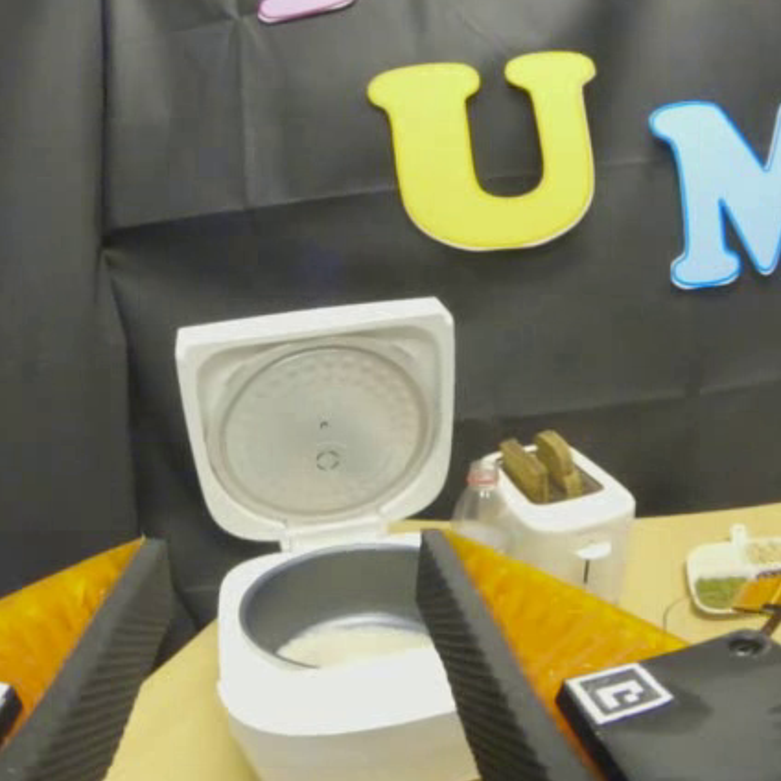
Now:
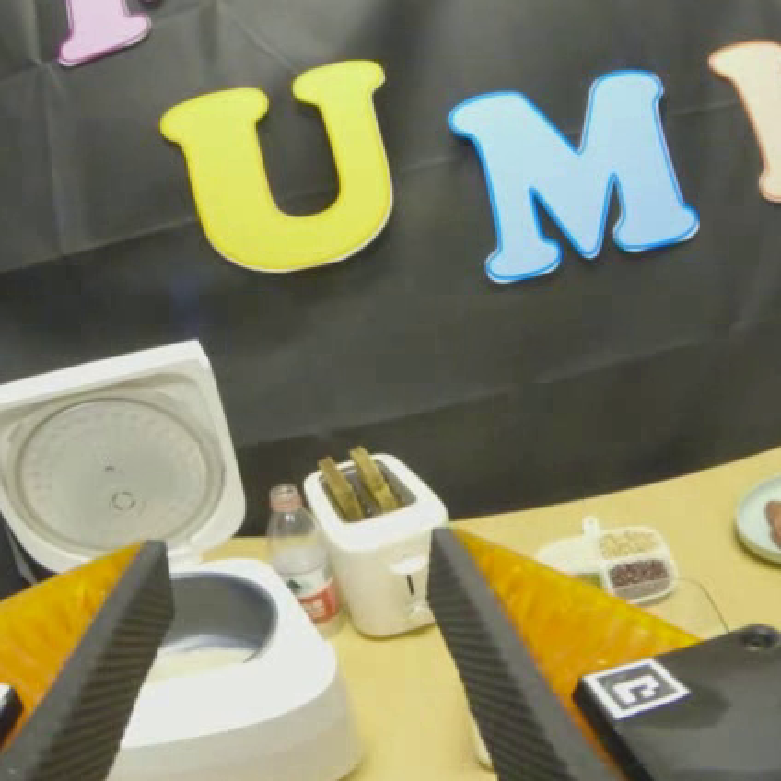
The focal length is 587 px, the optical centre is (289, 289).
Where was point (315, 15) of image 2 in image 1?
[525, 4]
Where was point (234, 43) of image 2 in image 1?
[445, 20]
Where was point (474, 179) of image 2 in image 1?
[668, 183]
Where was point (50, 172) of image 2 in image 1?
[244, 125]
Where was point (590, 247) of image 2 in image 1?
[766, 264]
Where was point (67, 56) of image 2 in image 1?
[267, 12]
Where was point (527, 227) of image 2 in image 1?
[713, 237]
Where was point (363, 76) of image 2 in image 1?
[575, 68]
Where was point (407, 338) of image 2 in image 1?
[590, 330]
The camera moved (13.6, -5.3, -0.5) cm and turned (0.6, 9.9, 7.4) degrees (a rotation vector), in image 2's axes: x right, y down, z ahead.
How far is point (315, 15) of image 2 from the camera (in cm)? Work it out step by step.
Match in image 1: (525, 4)
Lens distortion: too large to triangulate
Depth by eye ≈ 87.3 cm
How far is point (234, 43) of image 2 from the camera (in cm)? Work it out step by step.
Match in image 1: (445, 20)
Lens distortion: too large to triangulate
Depth by eye ≈ 90.2 cm
